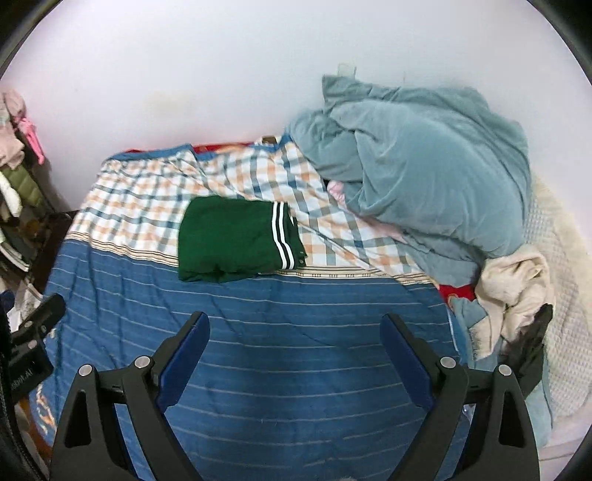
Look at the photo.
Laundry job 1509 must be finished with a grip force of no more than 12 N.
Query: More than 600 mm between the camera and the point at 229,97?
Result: Yes.
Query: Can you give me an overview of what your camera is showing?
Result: I'm looking down at a bed with a blue and checked cover, with a folded dark green item lying on it. A heap of grey-blue bedding and other fabric is piled on the right, and more cloth items are at the left edge. Black gripper parts reach in from the bottom of the view.
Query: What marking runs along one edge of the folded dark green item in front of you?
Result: Parallel white stripes
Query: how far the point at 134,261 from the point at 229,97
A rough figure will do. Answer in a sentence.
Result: The distance is about 1005 mm.
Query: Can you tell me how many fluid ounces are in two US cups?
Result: Two US cups equal 16 US fluid ounces.
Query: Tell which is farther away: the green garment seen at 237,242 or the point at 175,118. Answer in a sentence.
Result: The farther one is the point at 175,118.
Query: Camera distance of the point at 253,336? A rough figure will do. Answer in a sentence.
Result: The depth is 466 mm.
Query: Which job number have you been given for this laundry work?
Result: Job 1509
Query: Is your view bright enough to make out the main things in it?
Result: Yes, the scene is well lit and the main things are easy to make out.
